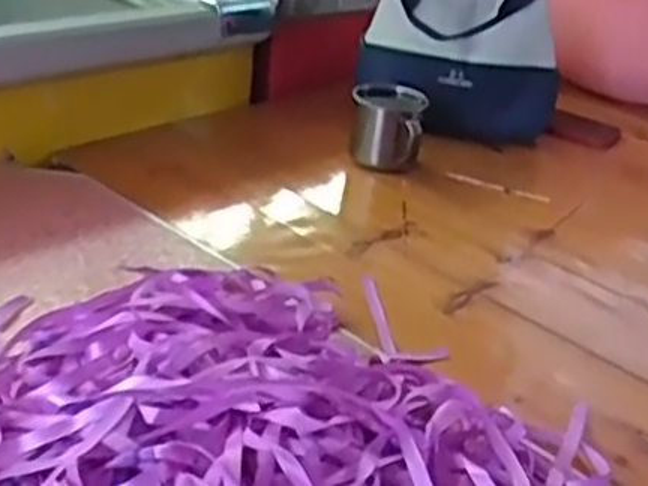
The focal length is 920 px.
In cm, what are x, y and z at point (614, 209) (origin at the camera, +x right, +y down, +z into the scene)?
(32.0, -3.7, 100.2)

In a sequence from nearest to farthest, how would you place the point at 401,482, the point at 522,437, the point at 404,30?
1. the point at 401,482
2. the point at 522,437
3. the point at 404,30

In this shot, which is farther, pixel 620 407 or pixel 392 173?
pixel 392 173

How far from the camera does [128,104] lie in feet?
3.246

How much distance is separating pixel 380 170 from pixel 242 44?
0.244m

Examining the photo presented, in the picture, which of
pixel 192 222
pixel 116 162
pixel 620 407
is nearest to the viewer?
pixel 620 407

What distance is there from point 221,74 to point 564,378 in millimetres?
596

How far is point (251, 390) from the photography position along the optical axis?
1.825ft

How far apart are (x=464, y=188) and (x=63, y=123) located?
0.433 meters

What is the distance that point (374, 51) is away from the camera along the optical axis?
1.141 meters

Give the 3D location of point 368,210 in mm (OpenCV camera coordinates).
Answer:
(49, -36, 1008)

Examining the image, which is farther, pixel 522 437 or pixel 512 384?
pixel 512 384

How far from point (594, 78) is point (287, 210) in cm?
75.4

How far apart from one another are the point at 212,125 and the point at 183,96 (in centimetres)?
6.1

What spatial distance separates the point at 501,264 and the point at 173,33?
1.497 feet

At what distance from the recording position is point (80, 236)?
0.816 metres

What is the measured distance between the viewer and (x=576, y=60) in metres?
1.437

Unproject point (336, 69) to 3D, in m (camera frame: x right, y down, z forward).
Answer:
(0.017, -0.228, 1.205)

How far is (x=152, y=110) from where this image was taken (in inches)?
40.22

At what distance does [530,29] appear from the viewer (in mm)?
1102

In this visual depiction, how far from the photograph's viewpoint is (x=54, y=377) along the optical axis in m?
0.601

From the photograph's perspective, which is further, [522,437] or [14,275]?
[14,275]

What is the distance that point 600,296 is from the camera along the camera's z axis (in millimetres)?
823
